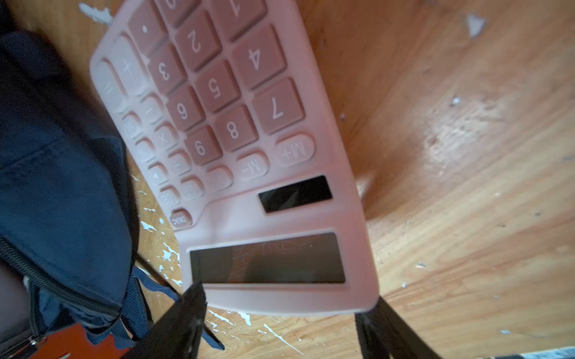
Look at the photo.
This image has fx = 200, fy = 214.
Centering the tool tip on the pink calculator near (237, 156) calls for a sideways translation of 16 mm to the left.
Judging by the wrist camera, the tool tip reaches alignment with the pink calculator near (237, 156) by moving up.
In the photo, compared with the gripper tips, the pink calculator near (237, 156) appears higher.
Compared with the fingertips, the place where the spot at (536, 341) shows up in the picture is lower.
